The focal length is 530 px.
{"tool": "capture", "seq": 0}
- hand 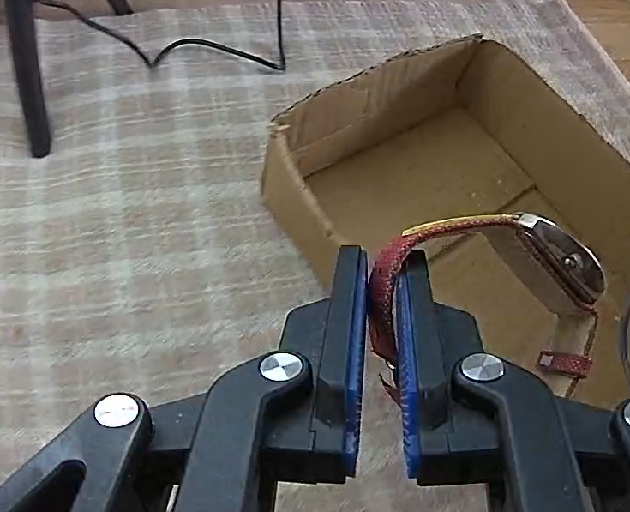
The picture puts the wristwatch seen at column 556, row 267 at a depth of 117 millimetres.
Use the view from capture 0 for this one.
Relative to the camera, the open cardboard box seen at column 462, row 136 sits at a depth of 334 millimetres.
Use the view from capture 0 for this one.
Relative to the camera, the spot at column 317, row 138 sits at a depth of 286 millimetres.
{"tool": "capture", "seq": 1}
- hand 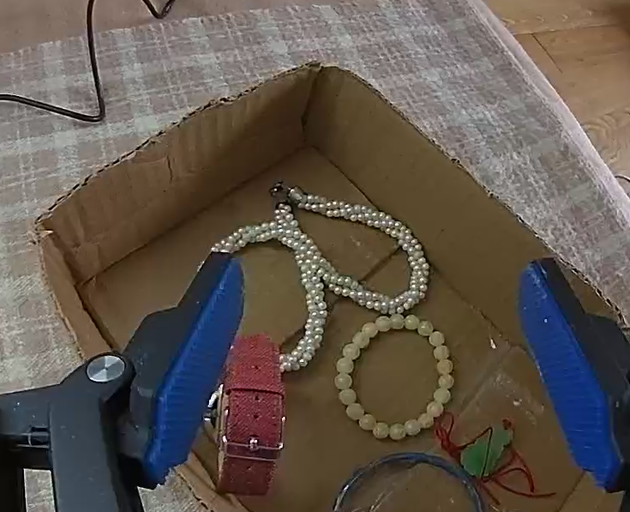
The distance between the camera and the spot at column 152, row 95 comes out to 295 millimetres.
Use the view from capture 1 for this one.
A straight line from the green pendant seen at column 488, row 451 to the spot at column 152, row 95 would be 265 millimetres long.
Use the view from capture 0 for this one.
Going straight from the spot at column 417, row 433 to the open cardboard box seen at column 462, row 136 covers 292 millimetres.
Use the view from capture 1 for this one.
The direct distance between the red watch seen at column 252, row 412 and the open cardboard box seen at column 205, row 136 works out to 124 millimetres.
